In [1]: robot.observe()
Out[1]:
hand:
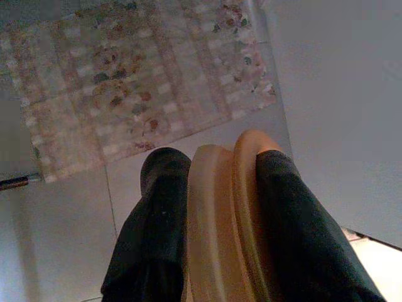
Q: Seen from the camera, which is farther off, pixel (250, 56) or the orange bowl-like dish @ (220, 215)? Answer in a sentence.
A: Pixel (250, 56) is more distant.
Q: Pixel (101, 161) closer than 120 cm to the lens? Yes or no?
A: yes
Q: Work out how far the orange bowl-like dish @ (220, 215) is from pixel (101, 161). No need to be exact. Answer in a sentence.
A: The distance is about 64 cm.
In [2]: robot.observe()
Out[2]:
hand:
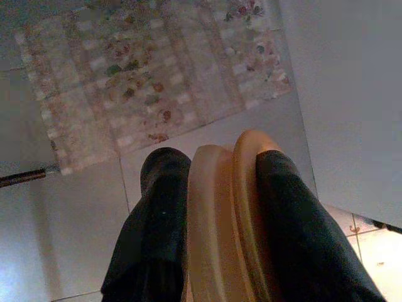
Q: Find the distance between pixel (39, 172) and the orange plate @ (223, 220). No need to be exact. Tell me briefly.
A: Roughly 67 cm.
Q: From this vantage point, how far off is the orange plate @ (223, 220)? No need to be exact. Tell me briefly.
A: Estimated at 7 cm.
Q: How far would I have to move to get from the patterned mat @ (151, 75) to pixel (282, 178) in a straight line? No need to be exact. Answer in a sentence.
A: The distance is about 65 cm.
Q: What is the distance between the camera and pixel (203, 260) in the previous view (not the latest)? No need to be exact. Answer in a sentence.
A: It's about 6 cm away.
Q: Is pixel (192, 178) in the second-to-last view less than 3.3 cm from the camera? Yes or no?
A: no
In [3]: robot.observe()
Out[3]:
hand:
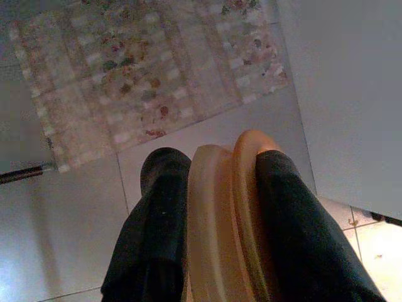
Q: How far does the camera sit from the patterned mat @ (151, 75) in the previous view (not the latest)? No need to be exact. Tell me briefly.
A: 66 cm.
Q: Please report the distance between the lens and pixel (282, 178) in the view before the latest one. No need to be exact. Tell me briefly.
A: Approximately 7 cm.
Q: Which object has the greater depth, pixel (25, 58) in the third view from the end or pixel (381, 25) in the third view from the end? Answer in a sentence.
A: Pixel (25, 58) in the third view from the end is farther.
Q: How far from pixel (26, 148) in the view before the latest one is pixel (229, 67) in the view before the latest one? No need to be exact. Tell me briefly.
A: Close to 57 cm.
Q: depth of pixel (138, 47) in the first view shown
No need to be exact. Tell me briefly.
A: Depth: 67 cm.
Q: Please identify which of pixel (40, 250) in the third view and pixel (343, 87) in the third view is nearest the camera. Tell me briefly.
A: Closer: pixel (343, 87) in the third view
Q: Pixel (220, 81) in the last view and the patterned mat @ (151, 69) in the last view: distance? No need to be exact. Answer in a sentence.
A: It's about 18 cm.
